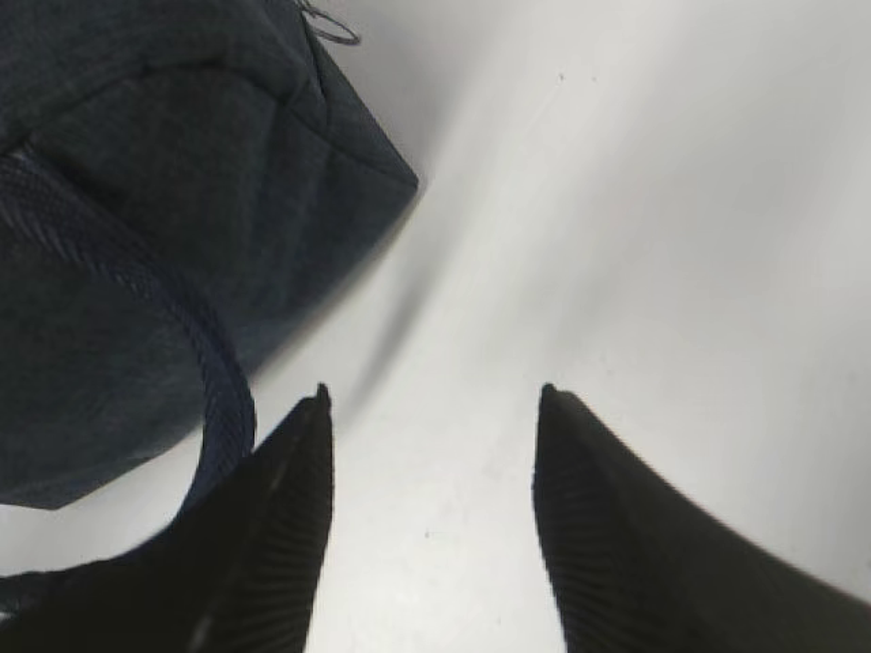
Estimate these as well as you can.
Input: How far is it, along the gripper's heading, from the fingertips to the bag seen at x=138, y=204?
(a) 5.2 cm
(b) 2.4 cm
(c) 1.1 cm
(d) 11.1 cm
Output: (a) 5.2 cm
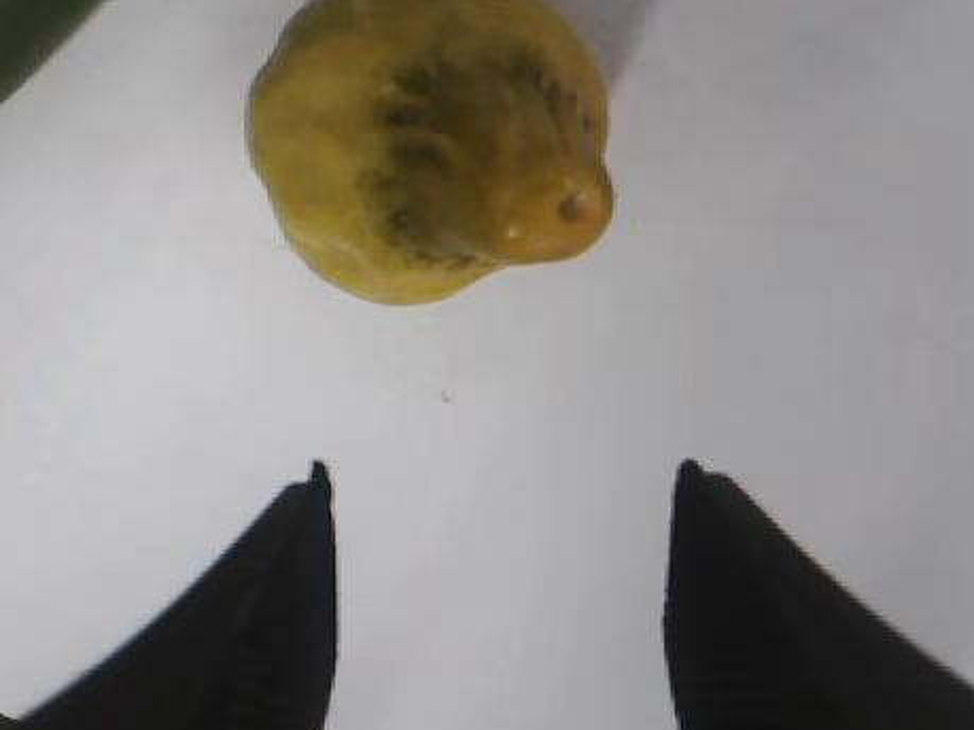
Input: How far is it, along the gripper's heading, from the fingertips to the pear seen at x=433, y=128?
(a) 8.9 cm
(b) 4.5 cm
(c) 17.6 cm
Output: (a) 8.9 cm
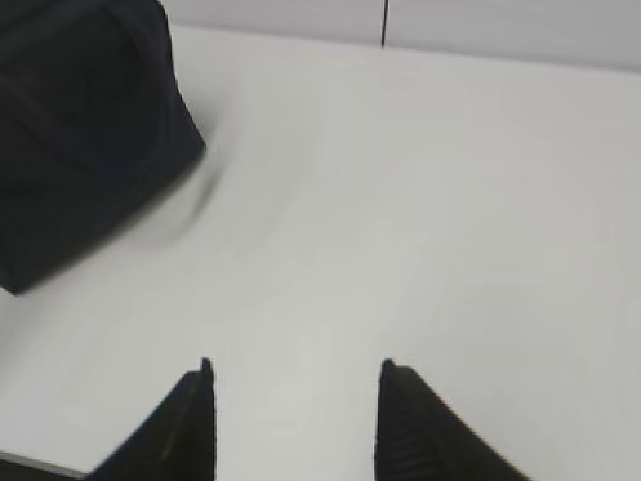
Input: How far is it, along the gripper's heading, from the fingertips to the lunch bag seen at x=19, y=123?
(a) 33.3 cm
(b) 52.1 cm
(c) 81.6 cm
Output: (a) 33.3 cm
